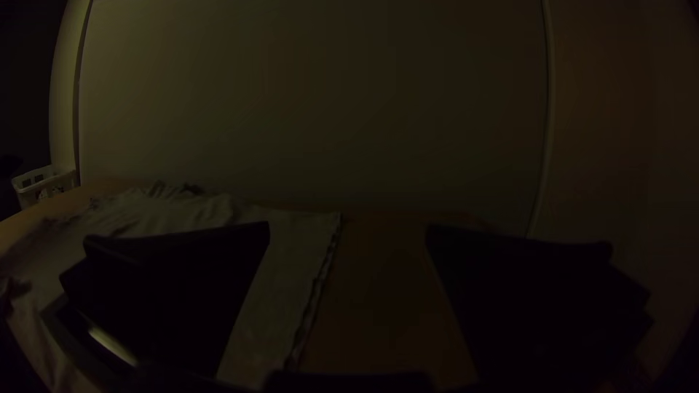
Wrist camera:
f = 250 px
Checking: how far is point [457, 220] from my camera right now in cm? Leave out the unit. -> 49.0
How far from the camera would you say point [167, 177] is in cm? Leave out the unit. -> 62.2
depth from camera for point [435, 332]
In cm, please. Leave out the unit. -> 20.4
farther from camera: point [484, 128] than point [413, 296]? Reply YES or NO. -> YES.
